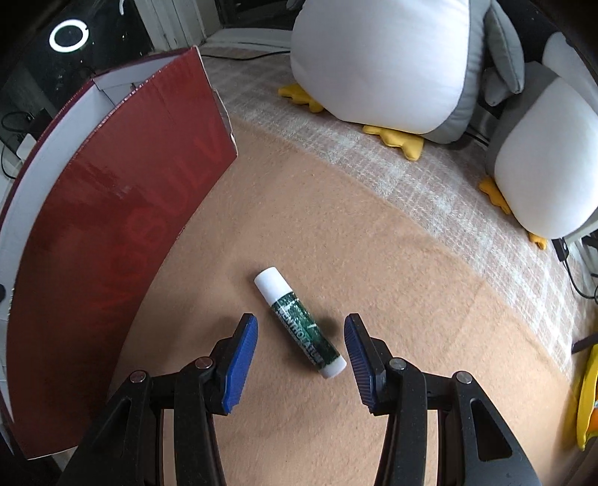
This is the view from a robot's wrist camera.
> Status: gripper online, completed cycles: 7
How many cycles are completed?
7 cycles
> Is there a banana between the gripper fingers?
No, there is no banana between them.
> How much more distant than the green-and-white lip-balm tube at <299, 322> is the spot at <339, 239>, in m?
Approximately 0.029 metres.
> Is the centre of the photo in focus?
Yes, reasonably sharp
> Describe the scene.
Two dark gripper fingers with blue pads reach over a tan surface where a small green and white tube lies. A dark red panel stands on the left, and two grey and white plush penguins with yellow feet sit at the top right on a checked cloth.
